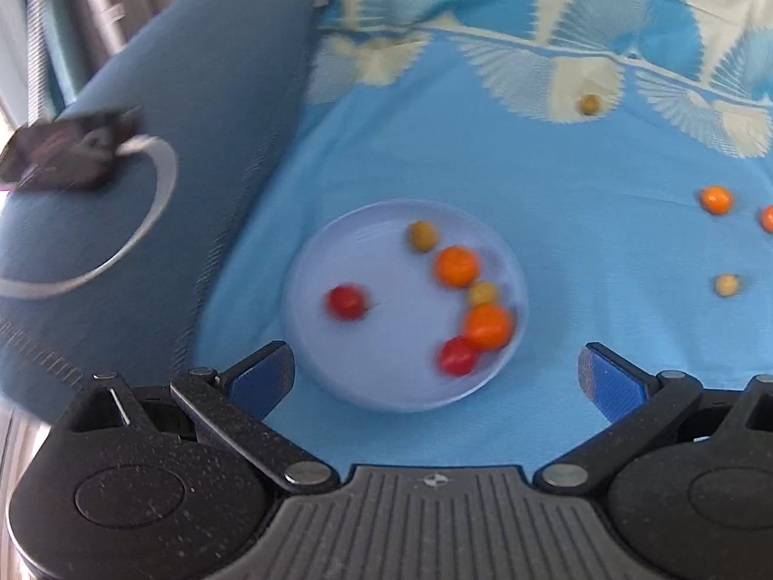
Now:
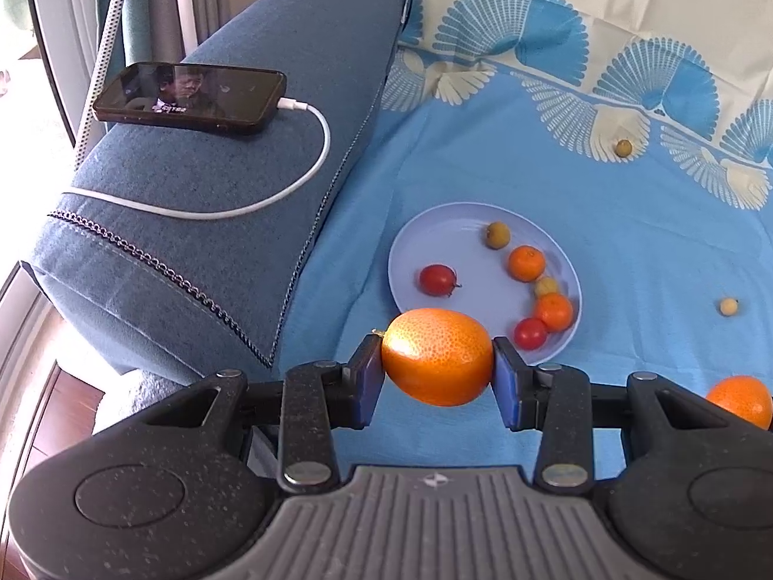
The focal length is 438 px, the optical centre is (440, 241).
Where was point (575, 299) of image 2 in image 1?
[517, 306]
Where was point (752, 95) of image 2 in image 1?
[740, 24]
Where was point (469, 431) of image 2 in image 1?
hidden
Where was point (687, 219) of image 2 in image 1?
[673, 179]
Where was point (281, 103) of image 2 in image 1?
[125, 146]
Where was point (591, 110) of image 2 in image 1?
[549, 65]
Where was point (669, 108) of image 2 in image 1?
[645, 50]
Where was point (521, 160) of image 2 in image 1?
[461, 138]
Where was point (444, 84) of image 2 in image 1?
[374, 64]
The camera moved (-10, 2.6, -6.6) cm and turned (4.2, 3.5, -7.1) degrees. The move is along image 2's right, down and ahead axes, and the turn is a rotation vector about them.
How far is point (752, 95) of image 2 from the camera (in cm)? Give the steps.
Match in image 1: (740, 24)
Lens distortion: too large to triangulate
Depth by eye ≈ 64.9 cm
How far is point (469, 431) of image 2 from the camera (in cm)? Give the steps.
Match in image 1: hidden, so can't triangulate
Depth by eye ≈ 33.4 cm
